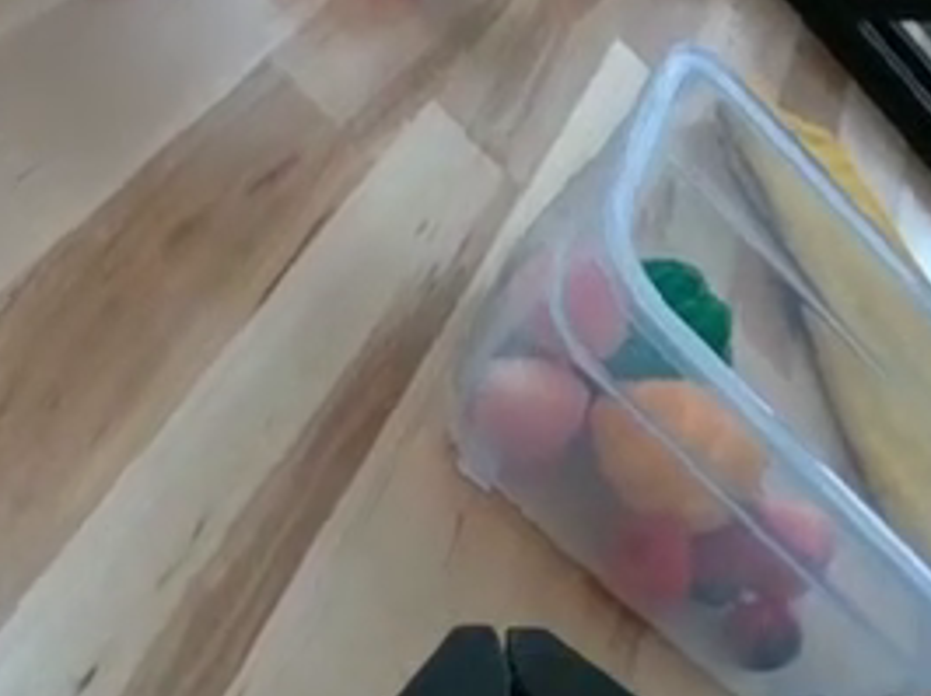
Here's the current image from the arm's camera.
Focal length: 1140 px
The estimated width of the small pink fruit near (530, 396) is 2.8 cm.
The small pink fruit near (530, 396) has a depth from the camera of 27.8 cm.
